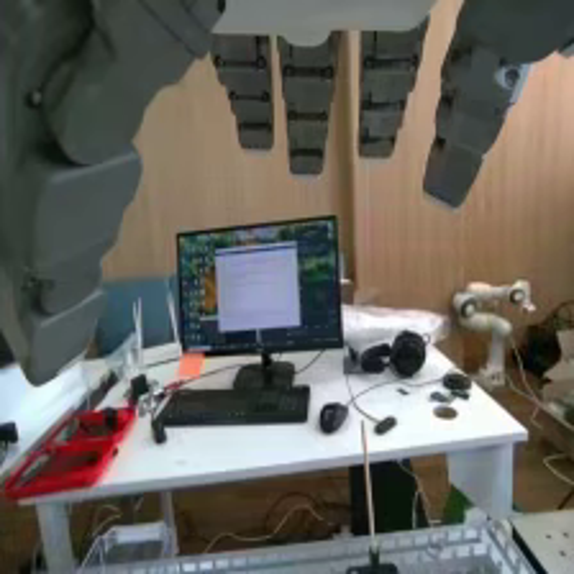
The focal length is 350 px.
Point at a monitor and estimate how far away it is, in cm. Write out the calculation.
Location: (265, 290)
Edge pixels: (179, 308), (338, 297)
Span in the image = √((338 - 179)² + (308 - 297)²) = 159 px
Physical span ≈ 53.9 cm
Distance from the camera = focal length · physical span / span in the image = 350 · 53.9 / 159 = 118.6 cm
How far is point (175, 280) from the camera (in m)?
2.533
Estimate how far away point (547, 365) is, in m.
2.720
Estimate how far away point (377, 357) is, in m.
1.190
